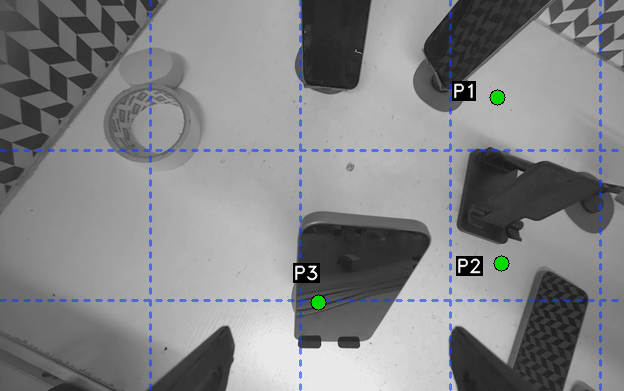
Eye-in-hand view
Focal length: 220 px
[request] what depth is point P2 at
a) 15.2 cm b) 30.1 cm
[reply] b)
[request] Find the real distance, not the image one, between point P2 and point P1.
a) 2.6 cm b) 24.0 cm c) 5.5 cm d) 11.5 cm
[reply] b)
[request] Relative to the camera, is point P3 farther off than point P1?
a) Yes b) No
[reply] b)
